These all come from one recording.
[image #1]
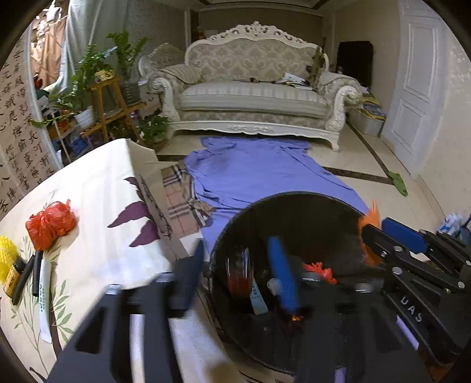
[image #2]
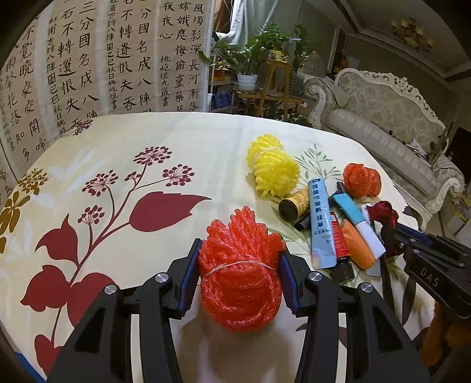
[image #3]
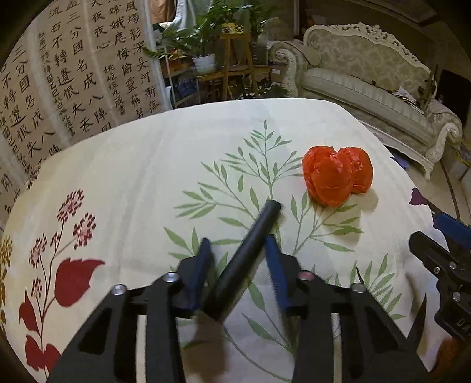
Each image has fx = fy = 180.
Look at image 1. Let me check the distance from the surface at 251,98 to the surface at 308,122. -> 51.6 cm
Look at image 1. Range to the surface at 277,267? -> 8.7 cm
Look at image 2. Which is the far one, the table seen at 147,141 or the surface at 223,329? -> The table seen at 147,141
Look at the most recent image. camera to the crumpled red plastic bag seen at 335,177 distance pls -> 11.6 cm
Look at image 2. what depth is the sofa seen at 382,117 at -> 138.0 cm
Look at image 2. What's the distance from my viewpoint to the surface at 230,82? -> 127.1 cm
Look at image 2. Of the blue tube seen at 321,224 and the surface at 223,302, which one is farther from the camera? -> The blue tube seen at 321,224
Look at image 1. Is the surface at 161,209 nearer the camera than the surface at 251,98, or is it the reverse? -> The surface at 161,209
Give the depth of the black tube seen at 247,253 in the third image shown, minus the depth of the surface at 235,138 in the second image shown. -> -18.3 cm
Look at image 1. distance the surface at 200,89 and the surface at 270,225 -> 143.3 cm
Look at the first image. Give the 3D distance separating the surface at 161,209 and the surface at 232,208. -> 60.4 cm
